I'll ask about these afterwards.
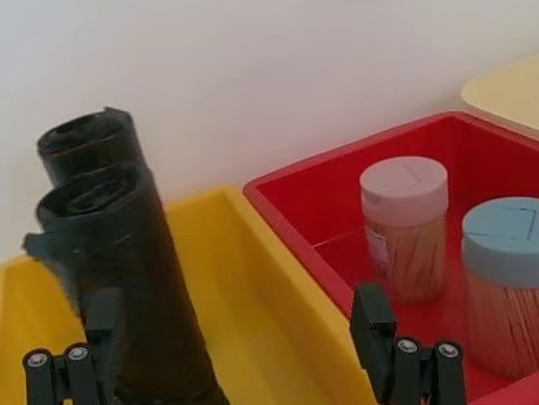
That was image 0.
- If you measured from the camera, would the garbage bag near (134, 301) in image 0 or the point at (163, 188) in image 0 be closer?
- the garbage bag near (134, 301) in image 0
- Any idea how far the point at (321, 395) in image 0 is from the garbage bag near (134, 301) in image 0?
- about 14.4 centimetres
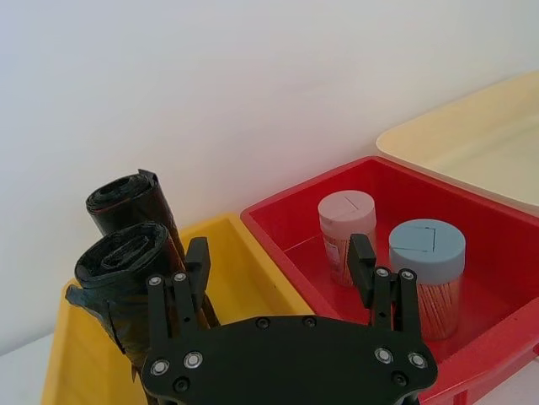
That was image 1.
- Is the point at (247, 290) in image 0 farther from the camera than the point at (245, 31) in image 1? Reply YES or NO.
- YES
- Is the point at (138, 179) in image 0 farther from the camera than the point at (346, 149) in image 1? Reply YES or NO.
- NO
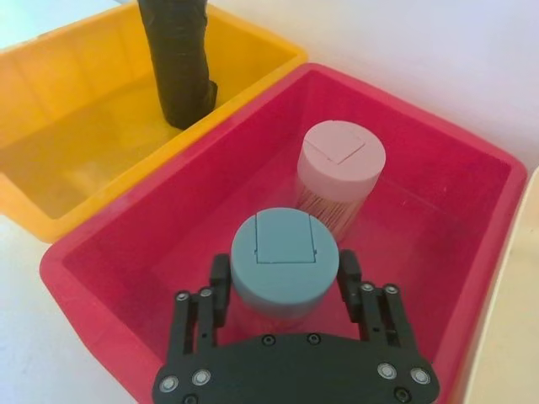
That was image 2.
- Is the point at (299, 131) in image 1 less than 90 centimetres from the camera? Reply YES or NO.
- YES
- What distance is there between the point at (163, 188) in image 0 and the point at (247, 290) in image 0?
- about 9.8 centimetres
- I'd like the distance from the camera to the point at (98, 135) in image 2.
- about 29.9 centimetres
